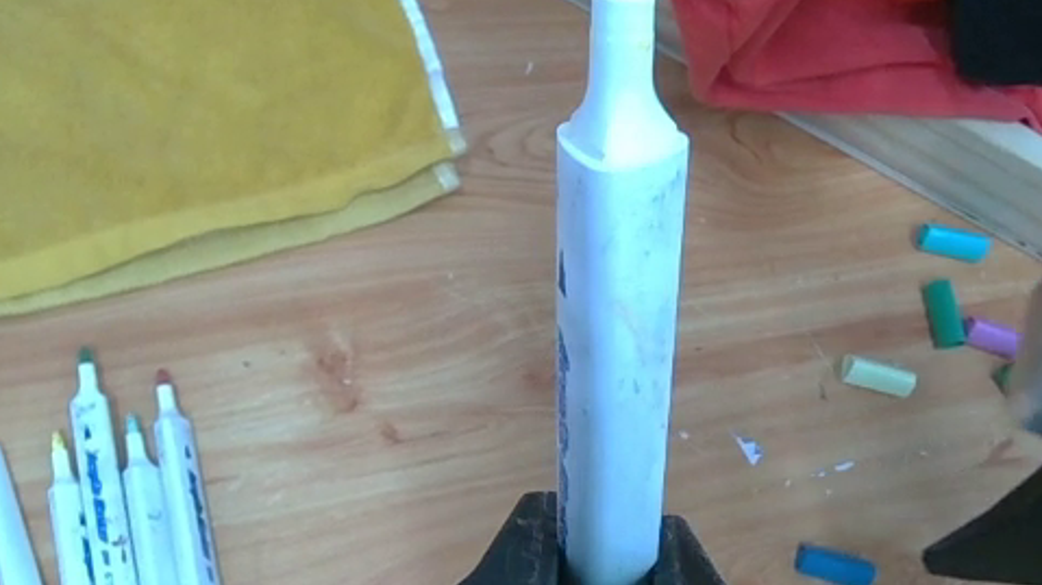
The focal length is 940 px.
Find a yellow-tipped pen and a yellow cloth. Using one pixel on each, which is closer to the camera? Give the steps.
Yellow-tipped pen: at (618, 316), depth ≈ 9.1 cm
Yellow cloth: at (48, 77), depth ≈ 35.5 cm
Comparison: 9.1 < 35.5
Closer to the camera: yellow-tipped pen
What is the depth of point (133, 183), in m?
0.35
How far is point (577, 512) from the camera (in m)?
0.11
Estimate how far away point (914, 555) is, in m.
0.39
